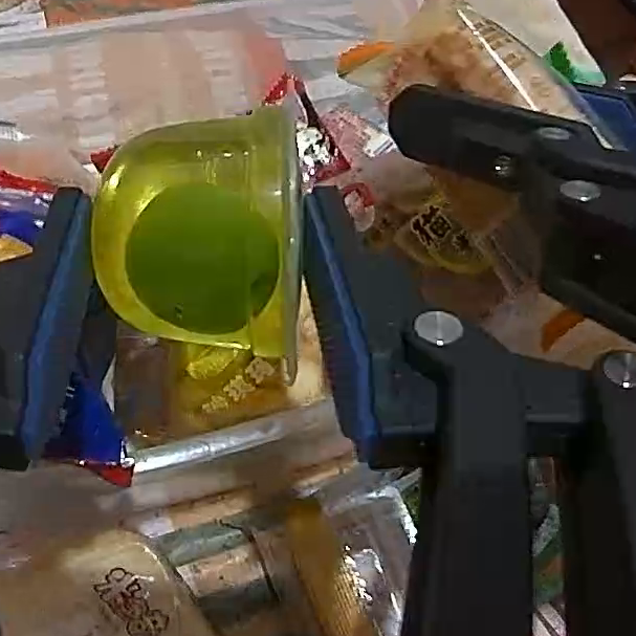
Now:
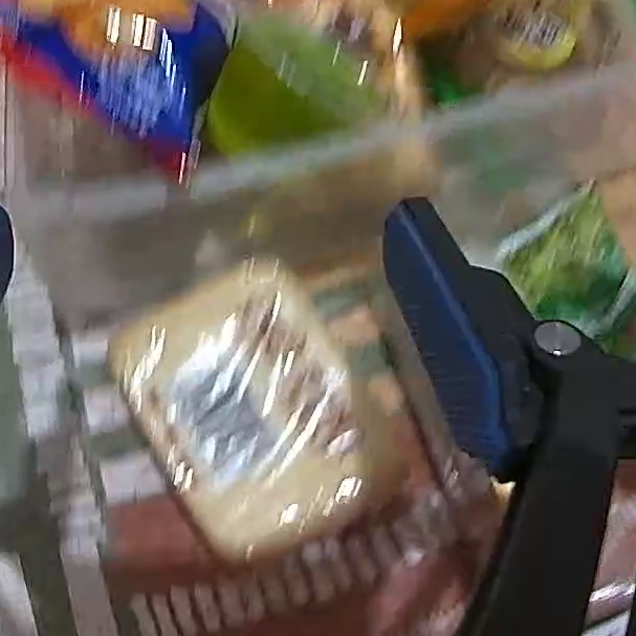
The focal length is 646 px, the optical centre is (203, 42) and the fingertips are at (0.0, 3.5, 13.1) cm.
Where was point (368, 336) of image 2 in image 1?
[249, 577]
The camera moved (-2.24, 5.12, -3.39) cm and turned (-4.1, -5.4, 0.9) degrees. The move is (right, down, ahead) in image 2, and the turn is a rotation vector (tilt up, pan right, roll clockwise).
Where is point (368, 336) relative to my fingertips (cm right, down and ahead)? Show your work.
Match in image 1: (249, 577)
Lens distortion: too large to triangulate
Depth ≈ 18.3 cm
Right of the camera ≈ 5.2 cm
Down from the camera ≈ 9.2 cm
From the fingertips = (right, down, depth) − fingertips = (5.2, 9.2, 18.3) − (0.0, 3.5, 13.1) = (5.2, 5.7, 5.2) cm
If I closed now, would that point be between the fingertips? no
